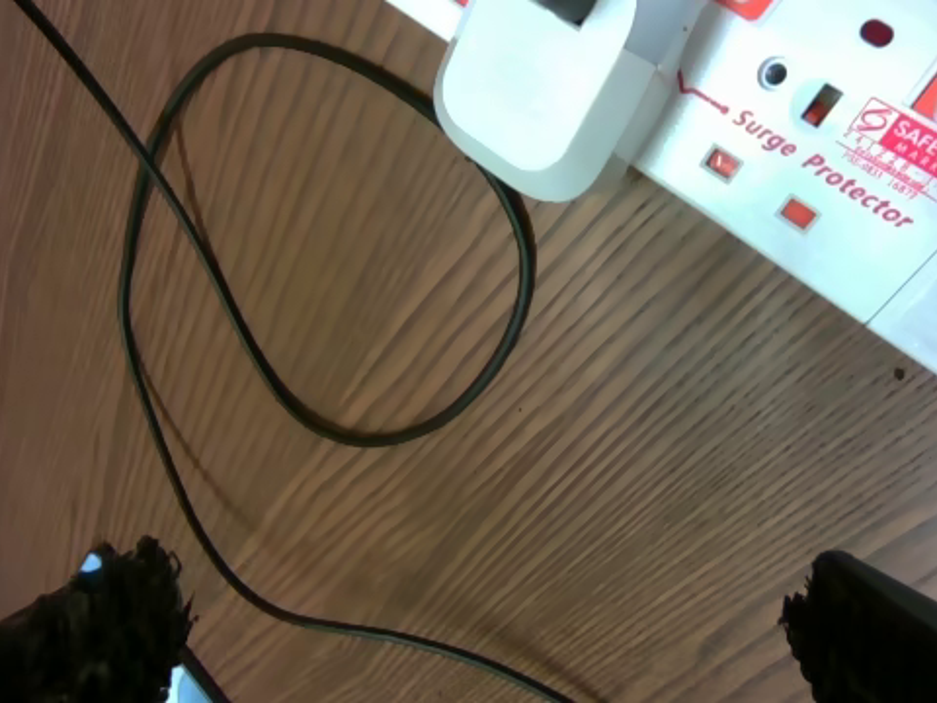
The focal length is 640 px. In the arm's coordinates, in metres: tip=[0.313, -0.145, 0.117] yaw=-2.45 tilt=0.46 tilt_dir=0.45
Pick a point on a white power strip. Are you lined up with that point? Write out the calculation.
White power strip: pixel (879, 133)
Where the gripper would land: (675, 347)
Error right in the picture ≈ 0.046 m
Error up in the picture ≈ 0.065 m
Picture right, in the arm's axes = (cos(yaw), sin(yaw)) = (cos(-2.45), sin(-2.45)) = (-0.770, -0.638)
Picture up, in the arm's axes = (-sin(yaw), cos(yaw)) = (0.638, -0.770)
Move = error right × picture right + error up × picture up = 0.046 × (-0.770, -0.638) + 0.065 × (0.638, -0.770) = (0.006, -0.079) m
Target = tip + move = (0.313, -0.145) + (0.006, -0.079) = (0.319, -0.224) m
Distance to move = √(0.006² + (-0.079)²) = 0.079 m
Lined up (within 0.02 m)? 0.079 ≥ 0.02, so no
